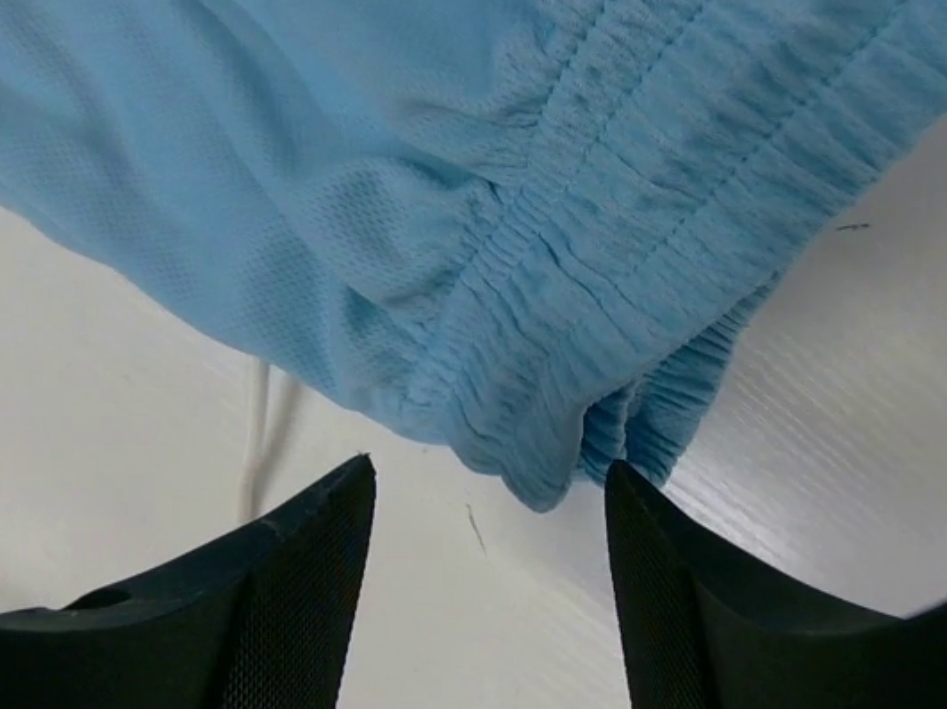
- Wedging a spacer between the elastic waistband seen at (642, 246) and the thin white drawstring seen at (255, 433), should it be placed just left or right of the thin white drawstring seen at (255, 433) in the image?
Options: right | left
- right
- For a person facing the camera, which one is on their left, the thin white drawstring seen at (255, 433) or the elastic waistband seen at (642, 246)?
Options: the elastic waistband | the thin white drawstring
- the elastic waistband
- If the two objects were slid sideways until they lined up along the camera's line of sight, which would block the other from view, the elastic waistband seen at (642, 246) or the thin white drawstring seen at (255, 433)?
Options: the elastic waistband | the thin white drawstring
- the elastic waistband
- Which fits the blank to make this true, farther from or closer to: 'the elastic waistband seen at (642, 246) is ___ the camera than the thin white drawstring seen at (255, 433)'?
Options: farther from | closer to
- closer to
